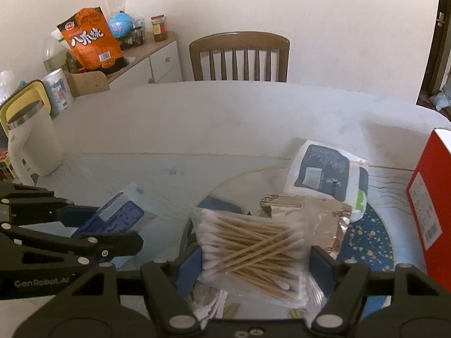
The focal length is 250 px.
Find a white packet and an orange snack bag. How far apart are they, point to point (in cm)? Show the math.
White packet: pixel (285, 288), depth ~ 12.5 cm
Orange snack bag: pixel (97, 42), depth ~ 55.5 cm
Difference across the image ~ 75.2 cm
Depth difference = 55.5 - 12.5 = 43.0 cm
Total distance = sqrt(difference across the image**2 + depth difference**2) = sqrt(75.2**2 + 43.0**2) = 86.6 cm
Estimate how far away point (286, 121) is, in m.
0.439
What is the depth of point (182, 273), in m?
0.098
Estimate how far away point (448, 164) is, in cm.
21.0
